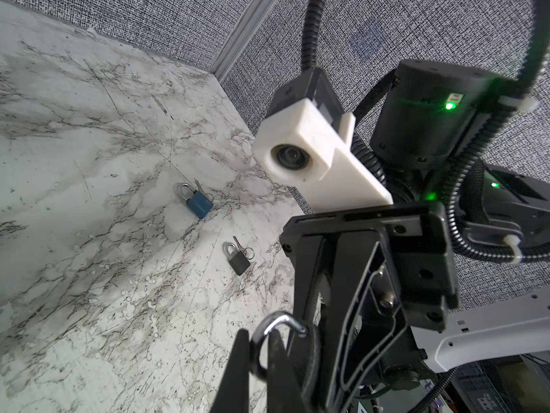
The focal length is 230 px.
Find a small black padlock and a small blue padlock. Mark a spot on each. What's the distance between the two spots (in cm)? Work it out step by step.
Small black padlock: pixel (238, 261), depth ≈ 38.2 cm
Small blue padlock: pixel (199, 204), depth ≈ 37.5 cm
Gap across the image ≈ 10.8 cm
Depth gap = 38.2 − 37.5 = 0.7 cm
Distance = √(gap across the image² + depth gap²) = √(10.8² + 0.7²) = 10.8 cm
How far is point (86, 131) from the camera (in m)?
0.313
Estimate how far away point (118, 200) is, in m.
0.296
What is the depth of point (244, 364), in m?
0.073
